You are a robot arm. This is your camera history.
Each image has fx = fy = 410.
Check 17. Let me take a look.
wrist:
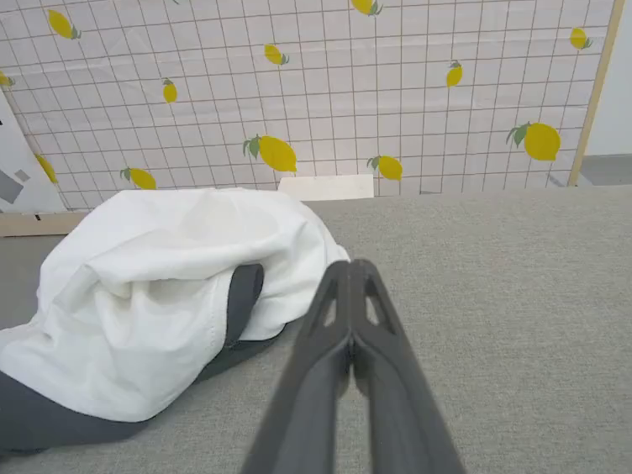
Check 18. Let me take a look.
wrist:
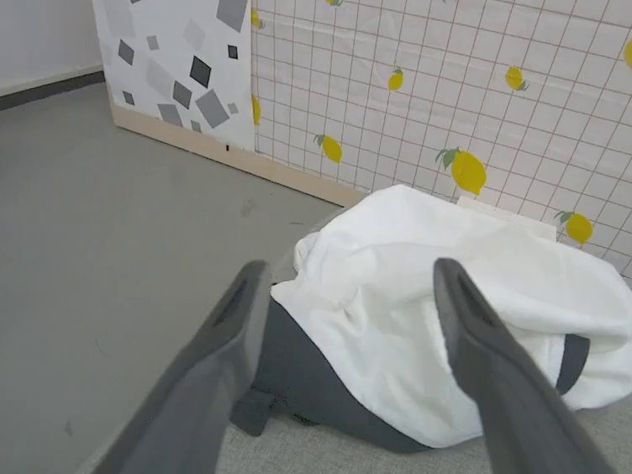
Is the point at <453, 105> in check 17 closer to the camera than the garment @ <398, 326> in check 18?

No.

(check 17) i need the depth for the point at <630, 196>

40.3 cm.

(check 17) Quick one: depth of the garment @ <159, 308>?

24.6 cm.

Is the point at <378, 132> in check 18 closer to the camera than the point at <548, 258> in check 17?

No.

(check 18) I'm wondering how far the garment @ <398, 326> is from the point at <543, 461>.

18.4 cm.

